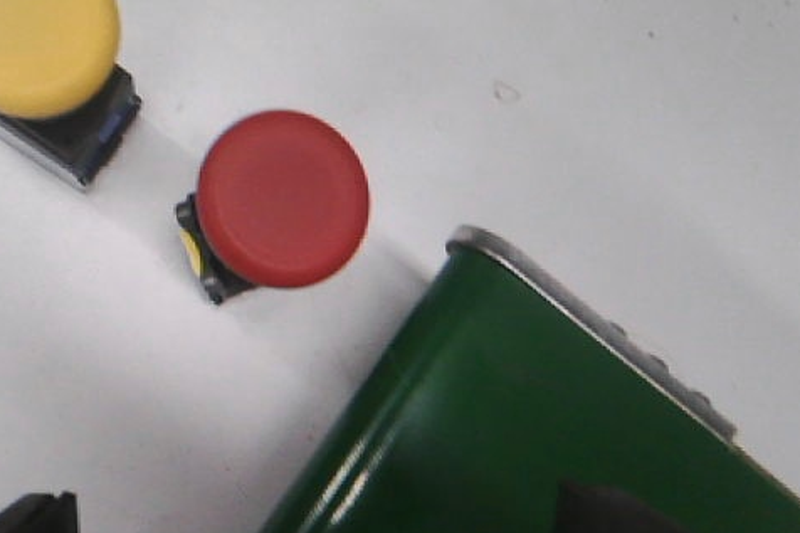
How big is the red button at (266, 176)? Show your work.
True size ≈ 3.9 cm
Edges: (251, 114), (294, 288)
Apparent size = √((294 - 251)² + (288 - 114)²) = 179 px
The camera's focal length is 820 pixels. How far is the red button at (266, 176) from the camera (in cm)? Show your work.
Distance from the camera = focal length × true size / apparent size = 820 × 3.9 / 179 = 17.9 cm
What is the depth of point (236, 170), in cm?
17.8
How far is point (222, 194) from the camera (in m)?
0.178
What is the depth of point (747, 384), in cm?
28.5
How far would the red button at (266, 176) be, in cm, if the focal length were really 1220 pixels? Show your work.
Distance from the camera = focal length × true size / apparent size = 1220 × 3.9 / 179 = 26.6 cm
